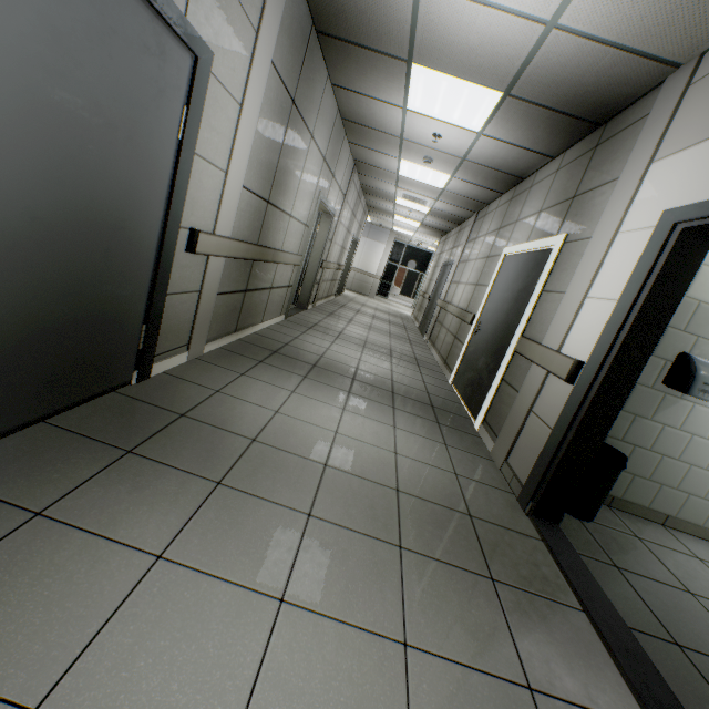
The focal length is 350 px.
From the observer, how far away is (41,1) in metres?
1.24

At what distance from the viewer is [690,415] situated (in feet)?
9.64

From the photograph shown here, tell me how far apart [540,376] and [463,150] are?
3.79 metres

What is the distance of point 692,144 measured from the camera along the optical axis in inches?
86.4

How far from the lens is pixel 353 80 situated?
4.22 metres

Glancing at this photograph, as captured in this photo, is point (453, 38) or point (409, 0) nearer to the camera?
point (409, 0)

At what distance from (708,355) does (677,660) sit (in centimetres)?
223

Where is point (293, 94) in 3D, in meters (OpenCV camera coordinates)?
(-0.61, -2.60, 3.54)

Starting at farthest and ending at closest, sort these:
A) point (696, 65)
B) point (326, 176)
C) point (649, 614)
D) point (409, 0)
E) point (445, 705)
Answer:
point (326, 176) → point (409, 0) → point (696, 65) → point (649, 614) → point (445, 705)

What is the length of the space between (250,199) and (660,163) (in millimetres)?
3258

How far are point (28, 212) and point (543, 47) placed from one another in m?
3.58

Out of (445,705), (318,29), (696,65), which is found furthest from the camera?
(318,29)

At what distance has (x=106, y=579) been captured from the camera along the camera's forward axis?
48.4 inches

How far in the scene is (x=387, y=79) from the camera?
3953 millimetres

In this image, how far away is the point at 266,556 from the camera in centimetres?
152

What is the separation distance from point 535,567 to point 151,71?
3358mm

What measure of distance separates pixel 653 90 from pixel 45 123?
4.06 meters

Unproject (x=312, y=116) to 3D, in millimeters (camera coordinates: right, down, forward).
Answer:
(-504, -2883, 4301)

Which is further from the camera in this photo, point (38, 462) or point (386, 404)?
point (386, 404)

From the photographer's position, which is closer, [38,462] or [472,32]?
[38,462]

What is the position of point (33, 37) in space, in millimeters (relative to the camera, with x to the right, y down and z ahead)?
(-1131, -1119, 1250)

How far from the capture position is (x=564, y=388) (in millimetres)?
2646

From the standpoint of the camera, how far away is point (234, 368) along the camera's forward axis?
11.1 ft
